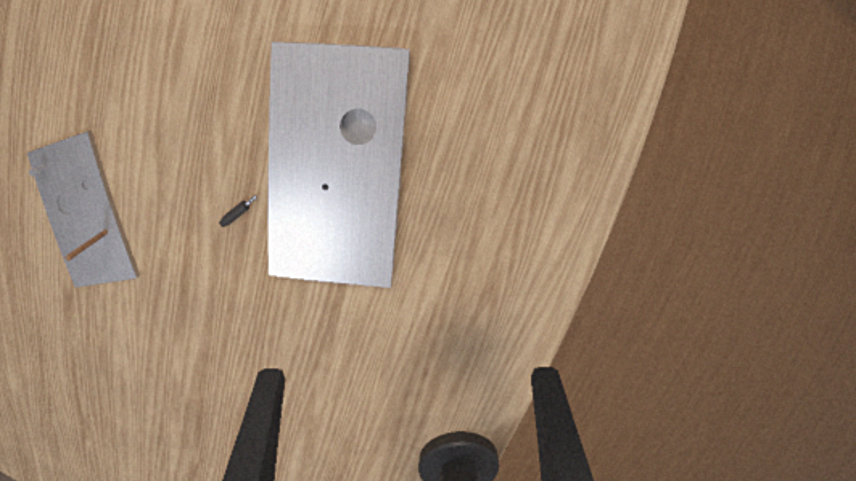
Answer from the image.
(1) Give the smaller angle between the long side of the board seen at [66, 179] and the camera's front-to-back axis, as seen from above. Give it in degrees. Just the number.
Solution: 11
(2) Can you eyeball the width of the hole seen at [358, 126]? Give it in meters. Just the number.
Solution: 0.029
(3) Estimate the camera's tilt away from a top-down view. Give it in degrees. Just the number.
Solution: 22
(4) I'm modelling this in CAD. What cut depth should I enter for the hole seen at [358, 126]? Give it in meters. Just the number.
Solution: 0.024
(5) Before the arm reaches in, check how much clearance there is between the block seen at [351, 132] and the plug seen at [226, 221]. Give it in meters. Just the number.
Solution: 0.016
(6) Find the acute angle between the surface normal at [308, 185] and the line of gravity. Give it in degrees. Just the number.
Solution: 0
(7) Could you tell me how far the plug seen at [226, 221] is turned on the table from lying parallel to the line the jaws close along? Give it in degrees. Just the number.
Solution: 36
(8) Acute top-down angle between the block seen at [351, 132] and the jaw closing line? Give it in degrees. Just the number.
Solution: 85
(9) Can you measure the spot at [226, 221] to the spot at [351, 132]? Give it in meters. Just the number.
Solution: 0.141
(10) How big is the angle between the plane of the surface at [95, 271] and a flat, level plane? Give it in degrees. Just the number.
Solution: 0
